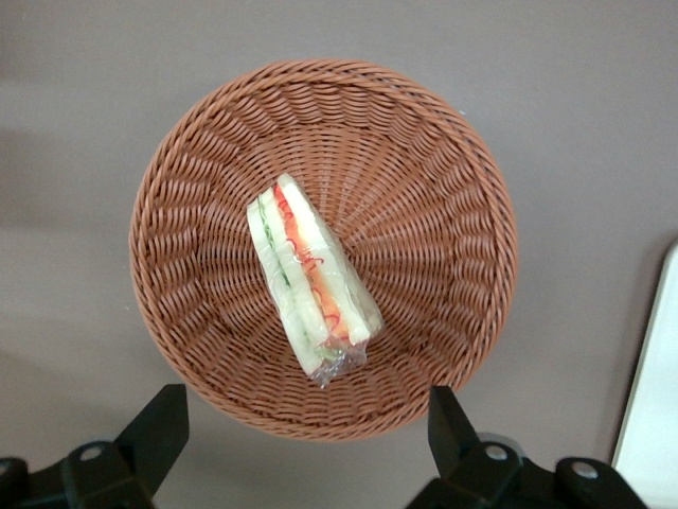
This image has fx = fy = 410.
In reality, the round reddish-brown woven wicker basket at (445, 191) is 0.288 metres wide.
